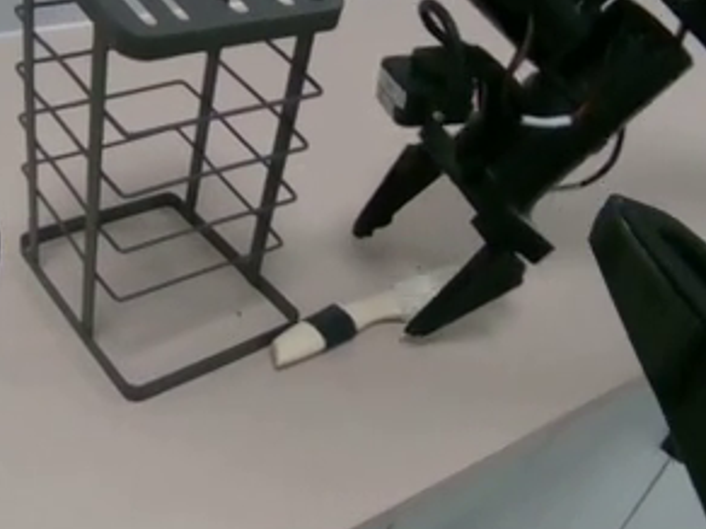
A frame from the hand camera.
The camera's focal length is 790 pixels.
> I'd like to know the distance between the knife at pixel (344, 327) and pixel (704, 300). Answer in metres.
about 0.373 m
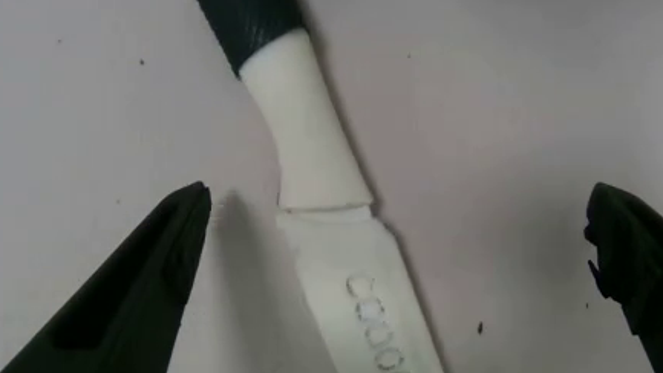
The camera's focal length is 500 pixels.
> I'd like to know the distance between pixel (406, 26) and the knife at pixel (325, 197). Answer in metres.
about 0.048 m
